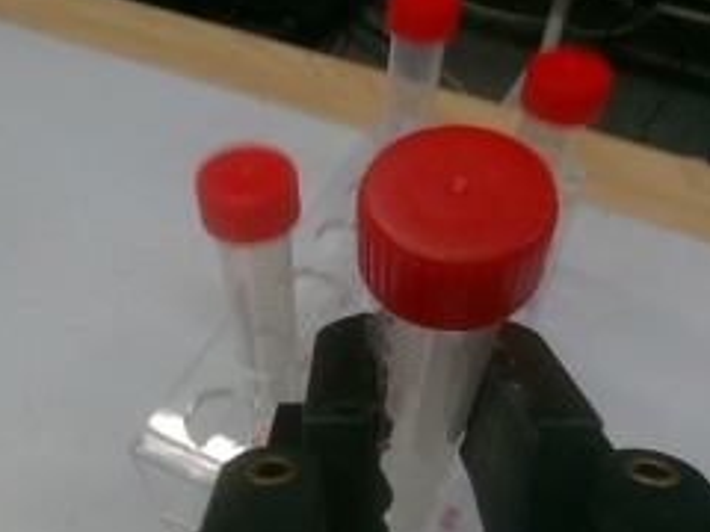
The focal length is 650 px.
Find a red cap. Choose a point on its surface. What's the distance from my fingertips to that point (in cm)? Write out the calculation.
Where the fingertips would meet: at (410, 373), depth ≈ 11.2 cm
Red cap: at (460, 190), depth ≈ 5.4 cm
Forward = object depth - fingertip depth = 5.4 - 11.2 = -5.8 cm
Right of the fingertips ≈ 0.0 cm
Down from the fingertips ≈ -1.9 cm
Distance = sqrt(forward^2 + right^2 + down^2) = sqrt((-5.8)^2 + 0.0^2 + (-1.9)^2) = 6.1 cm
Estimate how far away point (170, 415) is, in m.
0.158
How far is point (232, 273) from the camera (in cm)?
14.2
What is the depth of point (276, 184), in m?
0.127
